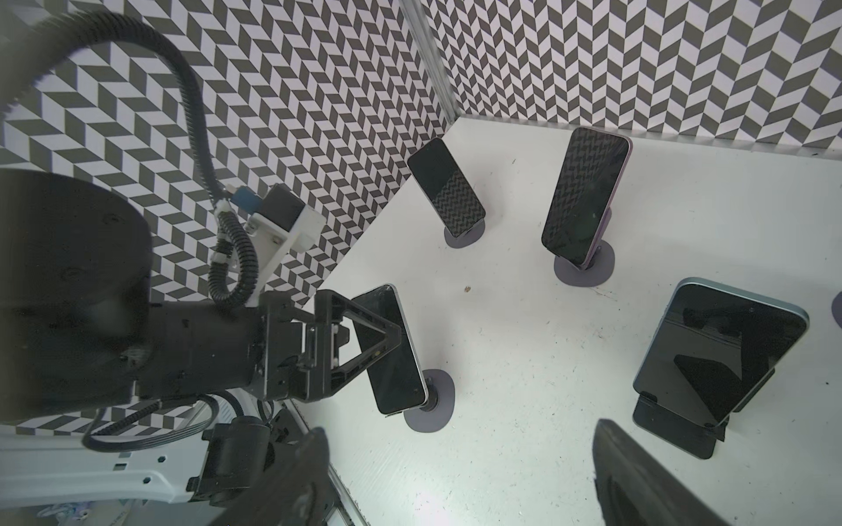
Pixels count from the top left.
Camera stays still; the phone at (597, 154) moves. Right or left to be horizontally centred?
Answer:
left
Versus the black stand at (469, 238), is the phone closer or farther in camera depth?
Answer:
closer
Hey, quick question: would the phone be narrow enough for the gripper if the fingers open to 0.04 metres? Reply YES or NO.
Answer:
NO.
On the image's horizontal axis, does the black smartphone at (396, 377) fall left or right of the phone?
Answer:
left
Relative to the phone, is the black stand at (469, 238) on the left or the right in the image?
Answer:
left
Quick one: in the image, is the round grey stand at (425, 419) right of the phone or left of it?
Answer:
left
